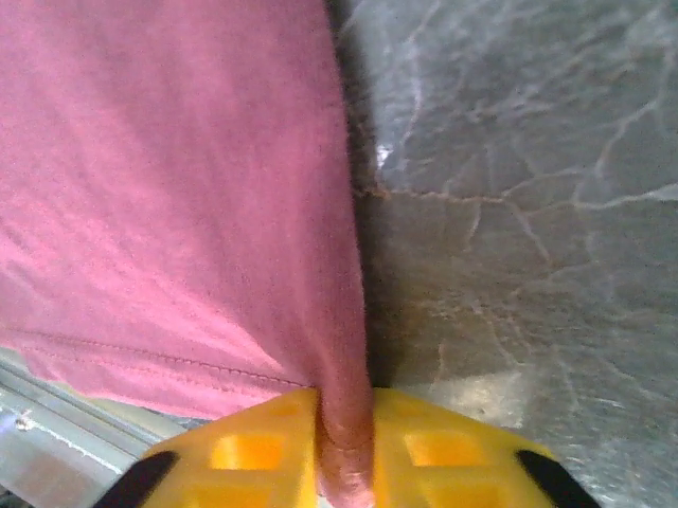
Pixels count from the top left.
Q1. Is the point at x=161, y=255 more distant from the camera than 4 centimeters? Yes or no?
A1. Yes.

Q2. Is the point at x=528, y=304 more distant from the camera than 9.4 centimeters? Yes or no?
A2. No.

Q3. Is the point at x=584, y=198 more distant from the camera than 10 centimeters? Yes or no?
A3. No.

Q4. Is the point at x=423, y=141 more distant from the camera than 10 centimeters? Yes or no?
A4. No.

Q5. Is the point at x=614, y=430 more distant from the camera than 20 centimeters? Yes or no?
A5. No.

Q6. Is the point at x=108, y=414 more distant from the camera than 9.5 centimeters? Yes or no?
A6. Yes.

